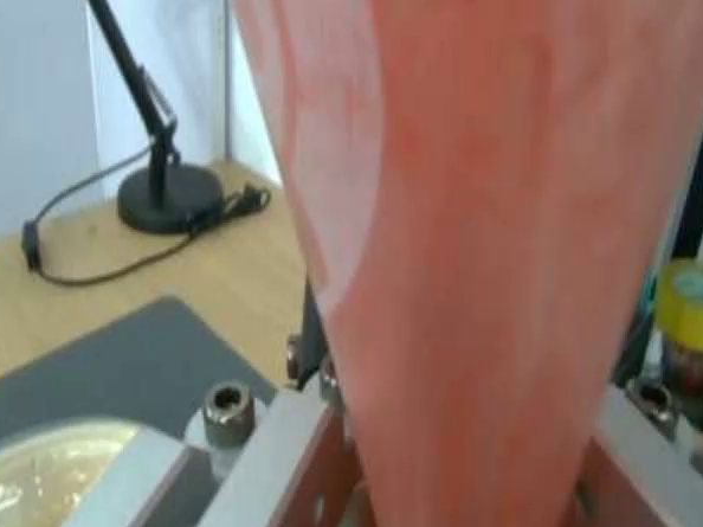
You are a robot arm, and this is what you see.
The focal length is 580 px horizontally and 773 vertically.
Camera distance of the spot at (x=7, y=25)? Roughly is fine.

1.00 m

The spot at (x=2, y=19) — depth? Roughly is fine.

1.00 m

Distance of the spot at (x=173, y=38) from the lens? Roughly is fine.

0.94 m

